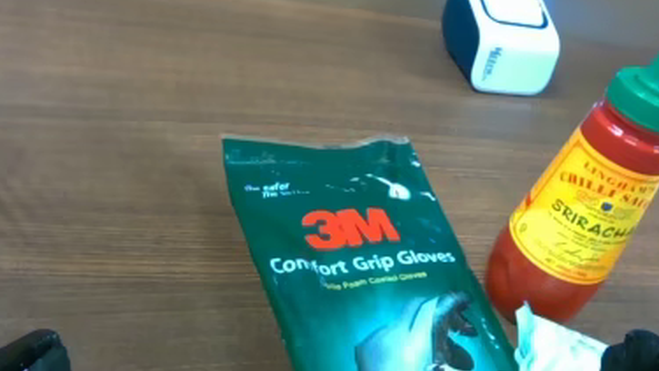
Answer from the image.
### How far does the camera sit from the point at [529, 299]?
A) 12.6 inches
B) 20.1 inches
A

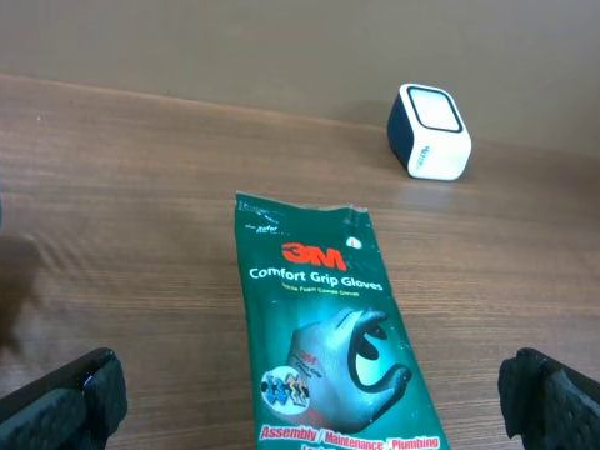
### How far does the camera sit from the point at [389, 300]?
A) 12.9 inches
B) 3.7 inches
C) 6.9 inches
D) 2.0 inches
A

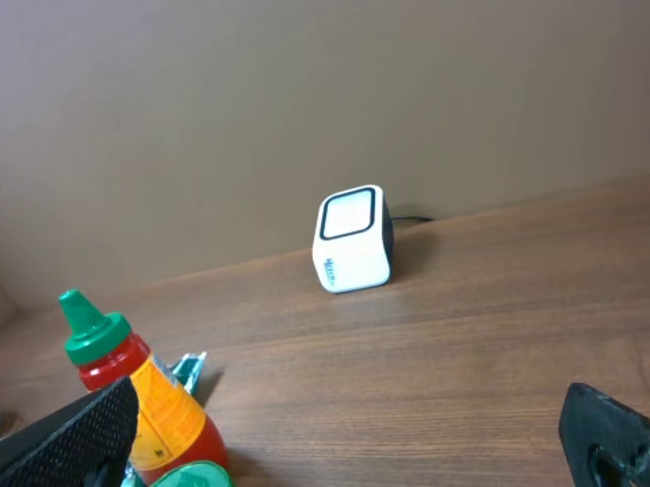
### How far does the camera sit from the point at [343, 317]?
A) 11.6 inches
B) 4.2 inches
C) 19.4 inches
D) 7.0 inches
C

